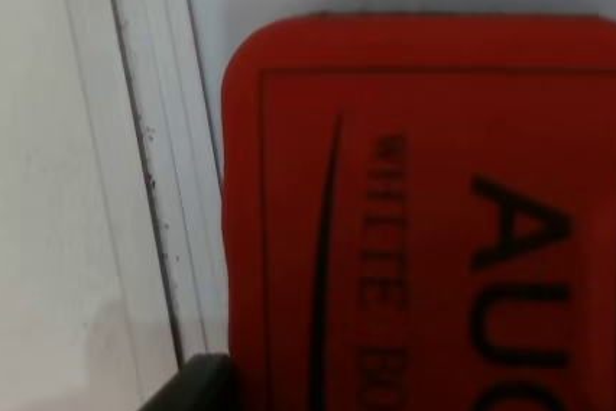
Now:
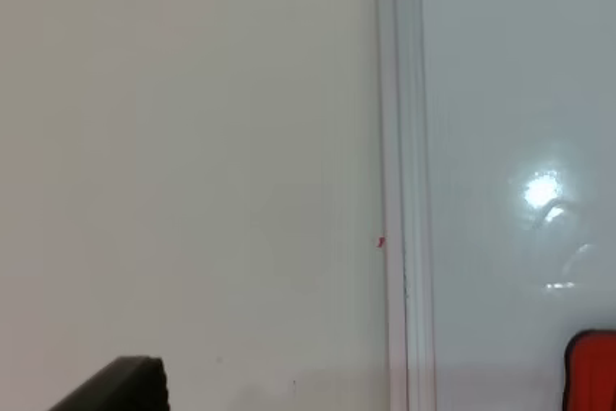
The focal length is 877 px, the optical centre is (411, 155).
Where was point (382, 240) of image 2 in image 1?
out of view
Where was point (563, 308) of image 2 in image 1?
out of view
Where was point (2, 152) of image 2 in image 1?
out of view
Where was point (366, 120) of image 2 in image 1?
out of view
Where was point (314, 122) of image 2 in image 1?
out of view
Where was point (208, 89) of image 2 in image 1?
out of view
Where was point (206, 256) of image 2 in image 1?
out of view
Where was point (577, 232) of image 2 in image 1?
out of view
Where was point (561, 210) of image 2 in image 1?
out of view
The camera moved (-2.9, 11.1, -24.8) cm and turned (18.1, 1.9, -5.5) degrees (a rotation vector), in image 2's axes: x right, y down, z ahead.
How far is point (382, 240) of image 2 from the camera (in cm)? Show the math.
In image 1: out of view, so can't triangulate
Depth ≈ 32.5 cm
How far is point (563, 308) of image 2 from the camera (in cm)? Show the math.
In image 1: out of view, so can't triangulate
Depth ≈ 32.4 cm
